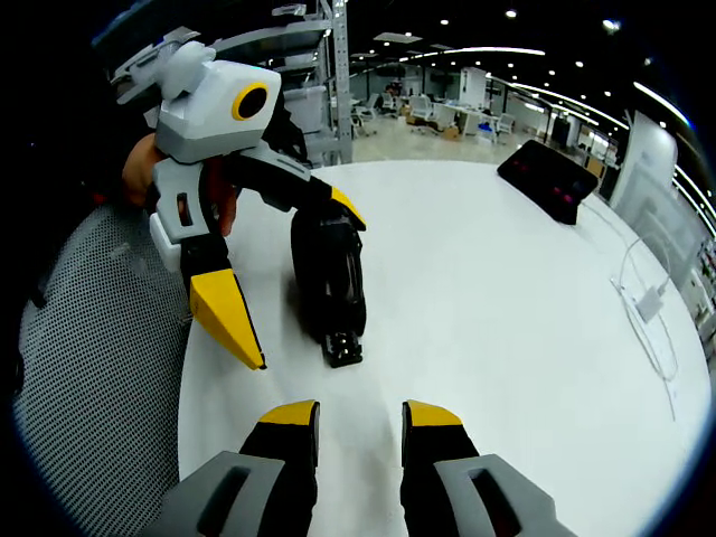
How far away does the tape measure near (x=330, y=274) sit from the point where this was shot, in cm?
16.2 cm.
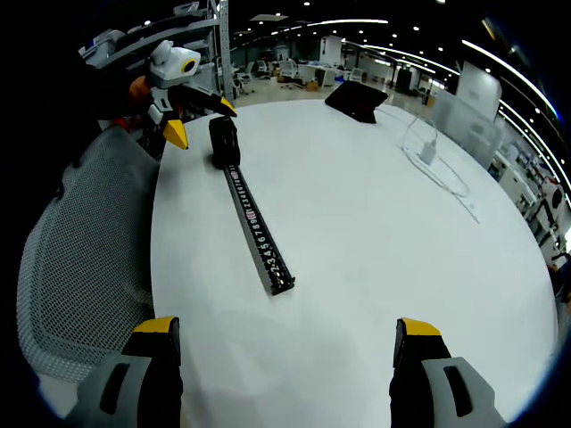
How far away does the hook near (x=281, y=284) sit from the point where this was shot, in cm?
17.7 cm.
